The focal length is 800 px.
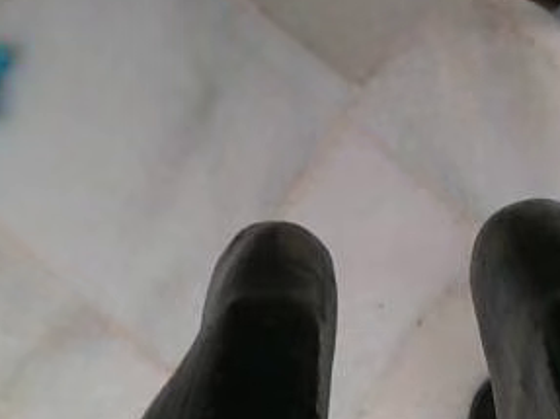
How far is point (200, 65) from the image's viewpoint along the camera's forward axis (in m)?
0.633

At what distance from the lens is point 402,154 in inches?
24.02

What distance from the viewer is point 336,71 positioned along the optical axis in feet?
2.023

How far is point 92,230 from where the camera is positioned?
64.0 cm

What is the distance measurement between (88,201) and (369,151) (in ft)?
0.737

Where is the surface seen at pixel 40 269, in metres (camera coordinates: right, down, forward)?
(-0.188, 0.047, 0.645)

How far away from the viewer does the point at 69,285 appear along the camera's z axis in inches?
25.19

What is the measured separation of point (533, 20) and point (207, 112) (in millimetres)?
264

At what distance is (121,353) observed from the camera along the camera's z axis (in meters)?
0.628

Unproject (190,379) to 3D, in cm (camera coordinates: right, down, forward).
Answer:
(-0.7, 1.4, 6.6)

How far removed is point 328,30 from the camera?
615mm

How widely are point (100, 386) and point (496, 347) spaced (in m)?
0.577

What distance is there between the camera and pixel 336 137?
0.618 meters

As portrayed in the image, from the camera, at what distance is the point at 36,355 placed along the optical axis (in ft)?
2.100

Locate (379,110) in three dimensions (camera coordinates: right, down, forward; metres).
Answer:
(0.078, -0.078, 0.613)

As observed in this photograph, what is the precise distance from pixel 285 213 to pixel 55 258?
186mm
